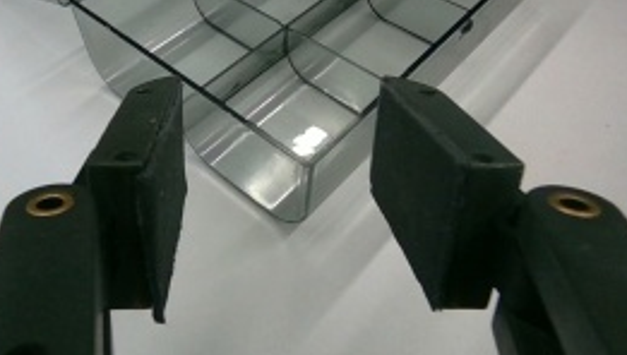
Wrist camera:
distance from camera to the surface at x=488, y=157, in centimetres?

8.3 cm

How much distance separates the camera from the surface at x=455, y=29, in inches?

7.5 in

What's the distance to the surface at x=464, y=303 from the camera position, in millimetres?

92 mm

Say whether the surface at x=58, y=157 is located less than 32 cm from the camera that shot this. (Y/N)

Y

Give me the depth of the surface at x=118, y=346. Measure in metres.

0.162 m

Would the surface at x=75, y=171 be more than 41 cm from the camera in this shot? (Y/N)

N

